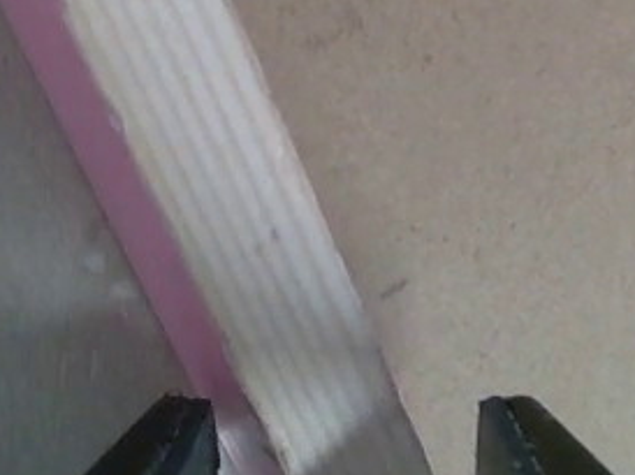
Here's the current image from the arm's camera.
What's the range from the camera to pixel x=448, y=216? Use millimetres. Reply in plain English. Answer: In camera coordinates, pixel x=448, y=216 has a depth of 121 mm.
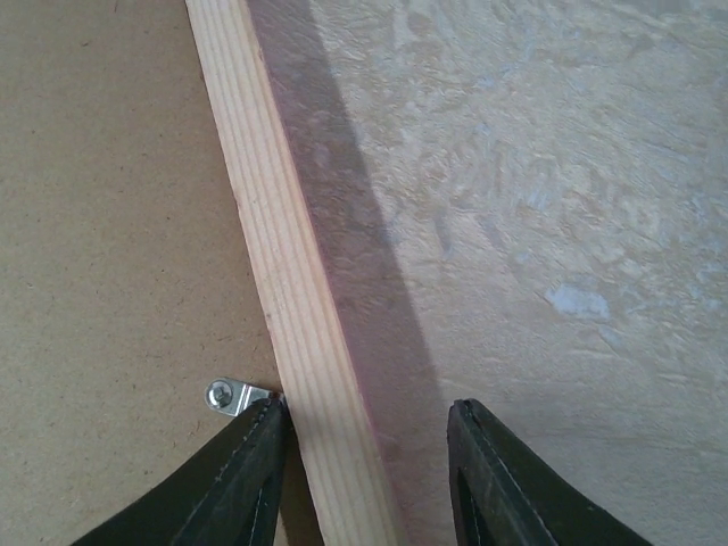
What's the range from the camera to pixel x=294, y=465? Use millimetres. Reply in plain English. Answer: In camera coordinates, pixel x=294, y=465 has a depth of 97 mm.
